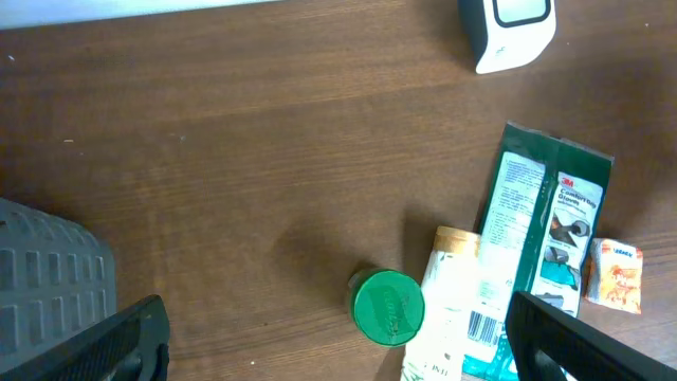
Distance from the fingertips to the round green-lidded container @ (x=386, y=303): 227 millimeters.
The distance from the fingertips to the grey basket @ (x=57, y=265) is 269 millimeters.
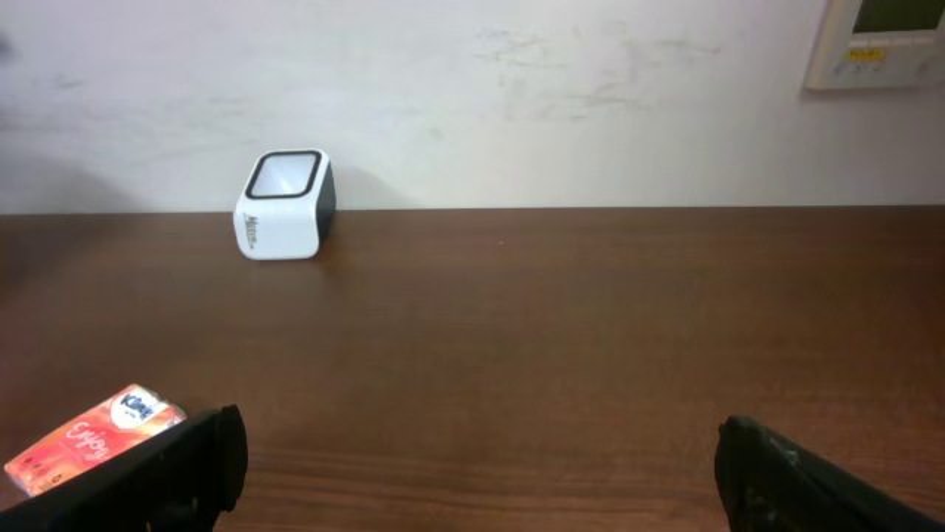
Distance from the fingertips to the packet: 303 millimeters.
